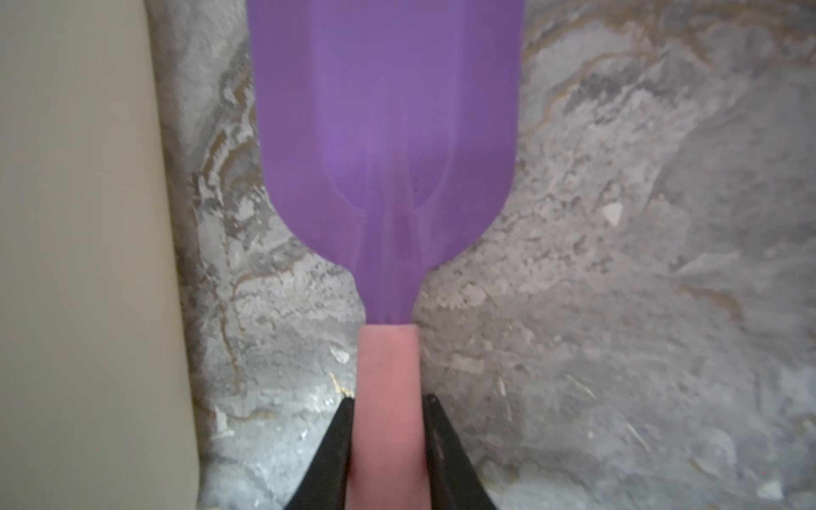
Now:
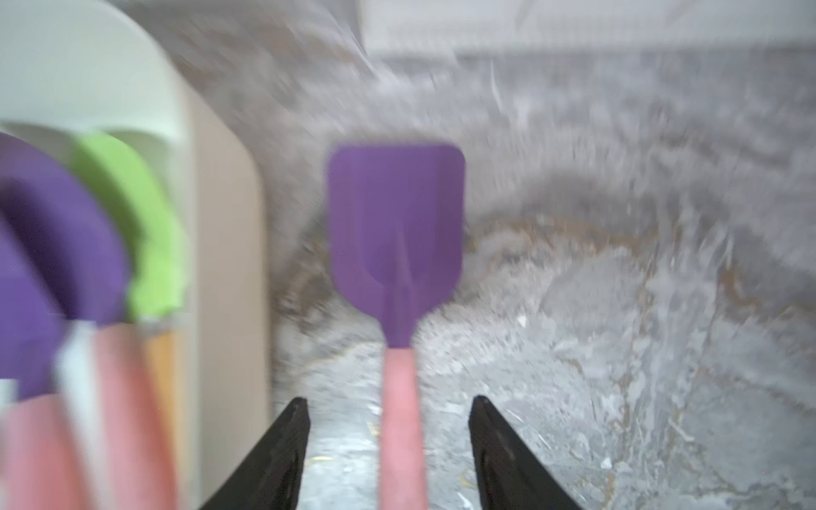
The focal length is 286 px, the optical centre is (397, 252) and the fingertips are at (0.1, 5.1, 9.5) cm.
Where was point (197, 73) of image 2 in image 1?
out of view
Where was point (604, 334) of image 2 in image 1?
[809, 243]
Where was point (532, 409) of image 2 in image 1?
[618, 378]
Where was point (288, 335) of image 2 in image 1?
[211, 239]
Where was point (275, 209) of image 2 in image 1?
[173, 38]
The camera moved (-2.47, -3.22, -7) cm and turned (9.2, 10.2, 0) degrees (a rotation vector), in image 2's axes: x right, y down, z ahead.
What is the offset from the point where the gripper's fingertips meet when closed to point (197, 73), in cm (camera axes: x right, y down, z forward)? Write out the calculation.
Same point in image 1: out of view, so can't triangulate
Estimated depth ≈ 16.9 cm
Right of the camera ≈ -11.8 cm
Down from the camera ≈ -9.9 cm
Offset = (right, down, depth) - fingertips = (-11.8, -9.9, 16.9) - (0.1, 5.1, 9.5) = (-11.9, -15.0, 7.4) cm
Between the fingers? no
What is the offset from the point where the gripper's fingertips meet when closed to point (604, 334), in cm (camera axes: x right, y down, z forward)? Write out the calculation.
Same point in image 1: (809, 243)
Lens distortion: small
Without the rotation = (809, 243) rotated by (-9.2, -10.2, 0) degrees = (685, 287)
Parallax in x = 685 - 604 = 81 px
Pixels from centre = 685 - 397 = 288 px
Depth = (focal length · move right - pixels from centre · move ahead) / parallax = (286 · (-2.47) - 288 · (-7)) / 81 = (-706.42 - (-2016)) / 81 = 1309.58 / 81 = 16.2 cm
Right of the camera ≈ 11.8 cm
Down from the camera ≈ 4.3 cm
Offset = (right, down, depth) - fingertips = (11.8, 4.3, 16.2) - (0.1, 5.1, 9.5) = (11.7, -0.8, 6.7) cm
Between the fingers? no
